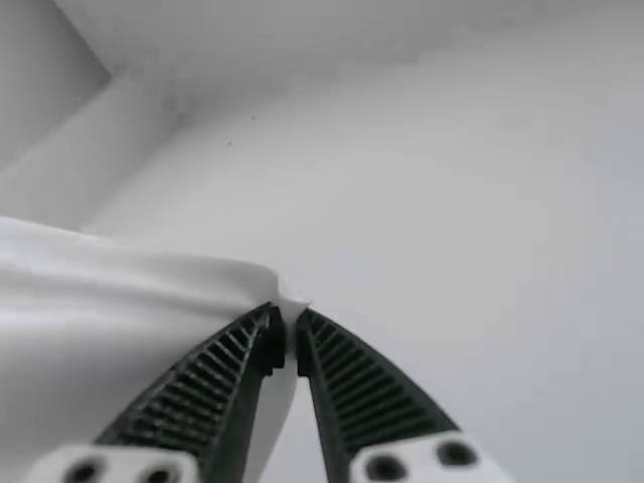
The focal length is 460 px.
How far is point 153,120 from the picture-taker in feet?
2.261

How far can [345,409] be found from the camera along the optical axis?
0.086 metres

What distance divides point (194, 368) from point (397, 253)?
0.221 metres

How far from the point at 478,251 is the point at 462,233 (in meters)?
0.018

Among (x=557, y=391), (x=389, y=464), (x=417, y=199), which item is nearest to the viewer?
(x=389, y=464)

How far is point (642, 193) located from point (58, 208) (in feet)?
1.956

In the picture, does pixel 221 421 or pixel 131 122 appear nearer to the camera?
pixel 221 421

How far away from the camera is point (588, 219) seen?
0.816 feet

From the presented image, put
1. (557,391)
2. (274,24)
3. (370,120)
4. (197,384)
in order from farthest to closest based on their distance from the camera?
(274,24) > (370,120) > (557,391) > (197,384)

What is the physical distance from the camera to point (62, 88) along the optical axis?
0.716m

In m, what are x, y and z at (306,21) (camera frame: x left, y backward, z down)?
(0.011, -0.542, -0.254)

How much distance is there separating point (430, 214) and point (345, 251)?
0.064 metres

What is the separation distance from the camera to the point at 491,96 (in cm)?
37.5

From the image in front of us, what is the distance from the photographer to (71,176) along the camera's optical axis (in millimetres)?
593

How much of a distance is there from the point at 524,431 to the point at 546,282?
82 millimetres

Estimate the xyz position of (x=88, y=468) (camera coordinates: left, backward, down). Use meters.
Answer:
(0.035, -0.071, 0.036)

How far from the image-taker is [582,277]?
0.227m

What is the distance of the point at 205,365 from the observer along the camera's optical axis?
9.9 centimetres

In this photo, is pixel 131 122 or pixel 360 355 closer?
pixel 360 355

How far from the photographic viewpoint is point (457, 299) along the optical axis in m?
0.258

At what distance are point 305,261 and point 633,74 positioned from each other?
259 millimetres

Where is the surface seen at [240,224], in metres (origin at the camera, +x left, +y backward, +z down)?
(0.068, -0.416, -0.011)
